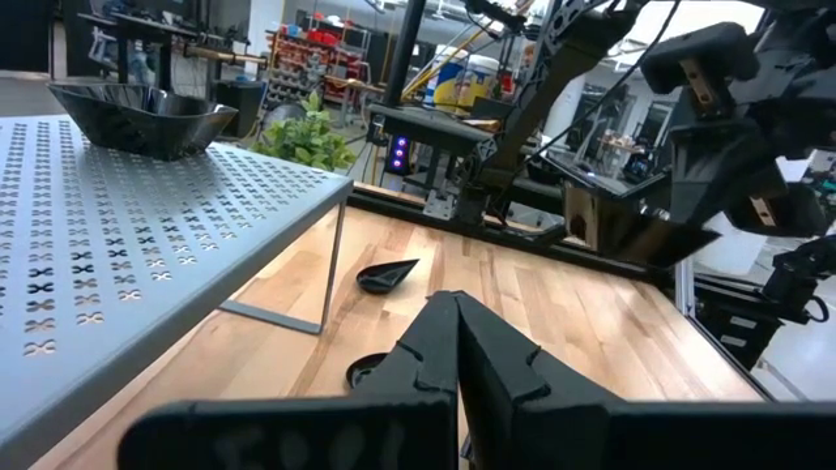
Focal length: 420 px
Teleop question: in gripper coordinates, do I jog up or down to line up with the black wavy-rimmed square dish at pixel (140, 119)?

up

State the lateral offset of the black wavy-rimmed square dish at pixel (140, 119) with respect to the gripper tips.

left: 20.0 centimeters

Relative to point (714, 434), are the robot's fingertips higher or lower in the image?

higher

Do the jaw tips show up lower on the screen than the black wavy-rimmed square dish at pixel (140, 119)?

yes

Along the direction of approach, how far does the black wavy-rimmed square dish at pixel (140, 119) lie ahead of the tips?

19.5 centimeters

